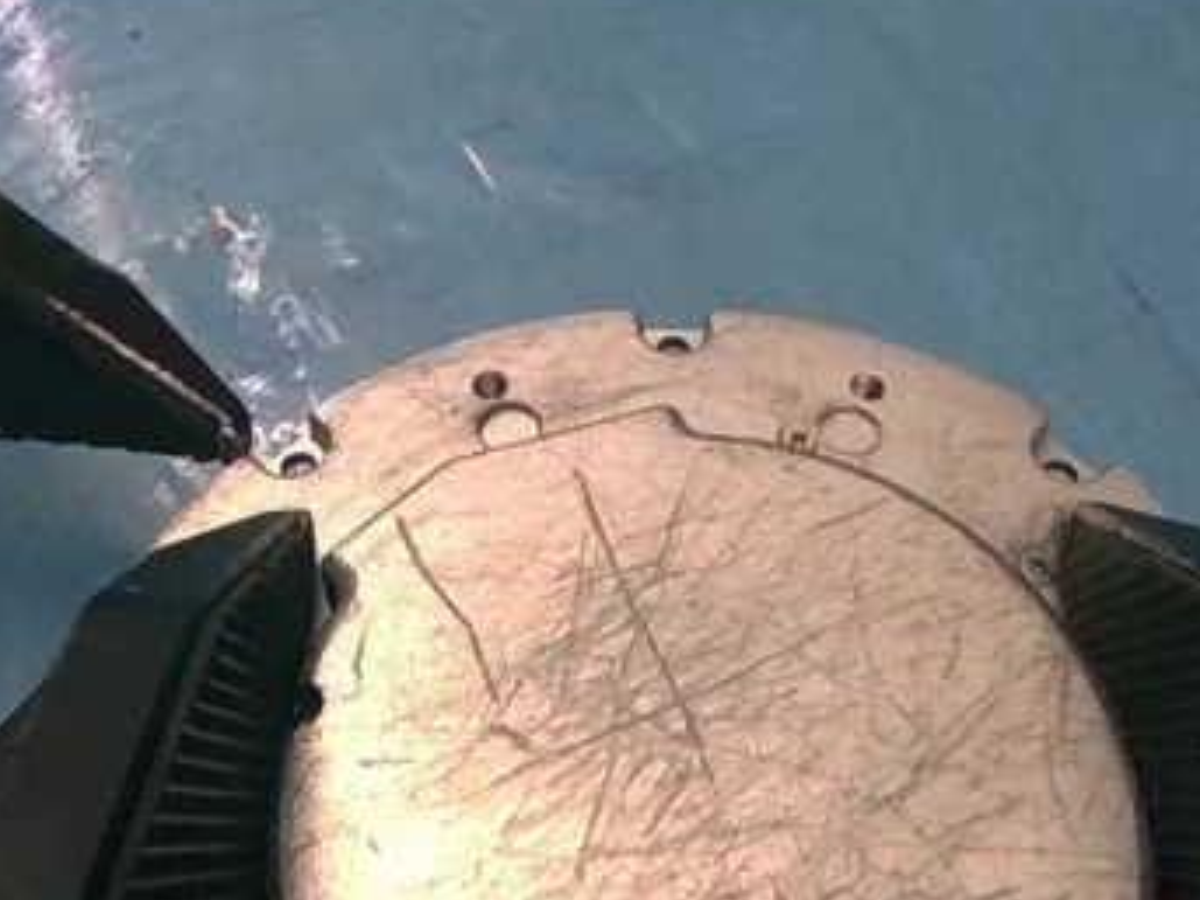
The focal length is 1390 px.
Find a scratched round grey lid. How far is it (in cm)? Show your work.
Position in the image: (711, 845)
Edges: (292, 777), (1128, 777)
Span in pixels = 1128 - 292 = 836 px
Physical span ~ 5.3 cm
Distance = focal length * physical span / span in pixels = 1390 * 5.3 / 836 = 8.8 cm
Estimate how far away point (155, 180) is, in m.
0.190
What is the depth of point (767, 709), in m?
0.091
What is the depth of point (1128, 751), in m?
0.089
